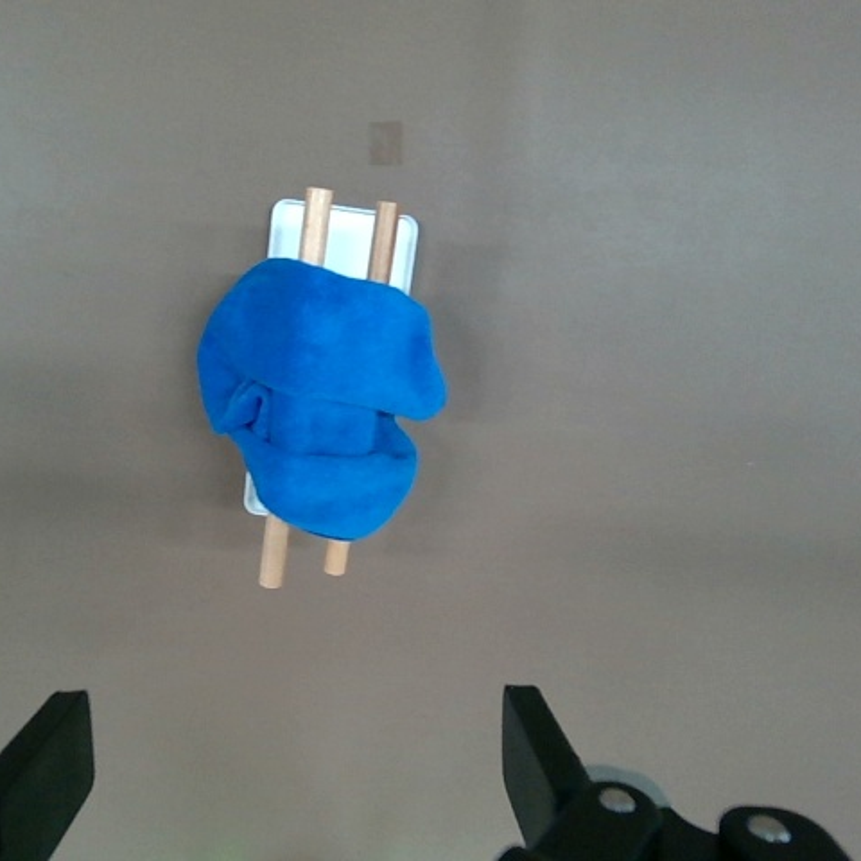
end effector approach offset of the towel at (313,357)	9.3in
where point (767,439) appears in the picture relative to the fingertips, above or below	Above
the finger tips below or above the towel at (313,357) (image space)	Below
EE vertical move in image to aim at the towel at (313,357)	Up
